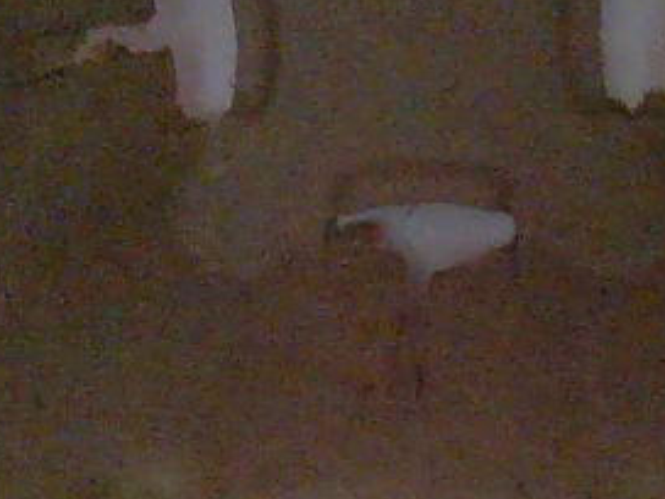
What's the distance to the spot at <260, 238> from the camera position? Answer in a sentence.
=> The camera sees the spot at <260, 238> at a depth of 11.5 cm.
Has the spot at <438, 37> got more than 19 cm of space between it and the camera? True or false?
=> False.
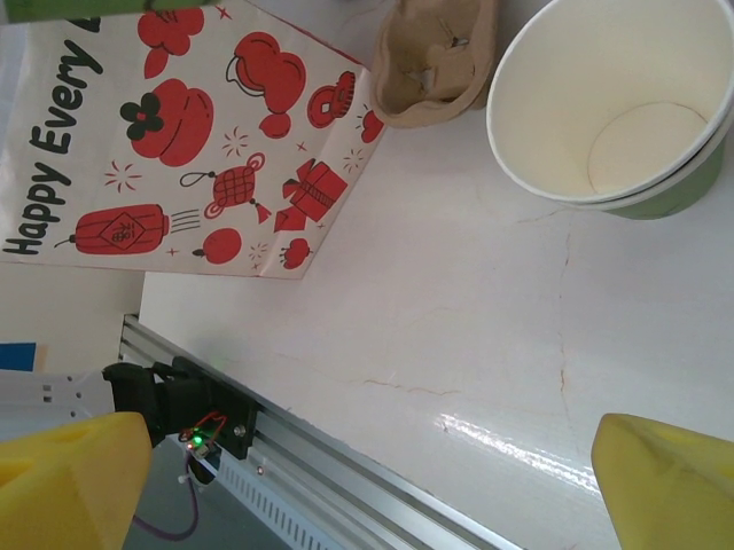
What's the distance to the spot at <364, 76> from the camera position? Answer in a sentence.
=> The camera sees the spot at <364, 76> at a depth of 36.1 cm.
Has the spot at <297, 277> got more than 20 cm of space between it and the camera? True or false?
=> True.
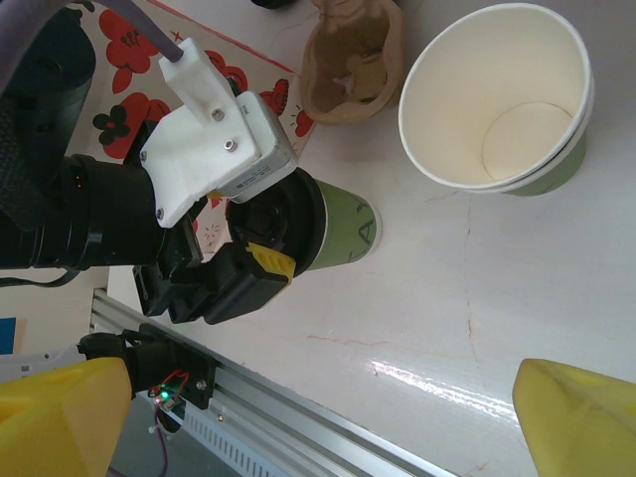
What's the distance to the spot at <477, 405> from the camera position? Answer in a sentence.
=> The camera sees the spot at <477, 405> at a depth of 30.1 cm.
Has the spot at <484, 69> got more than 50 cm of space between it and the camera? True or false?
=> False.
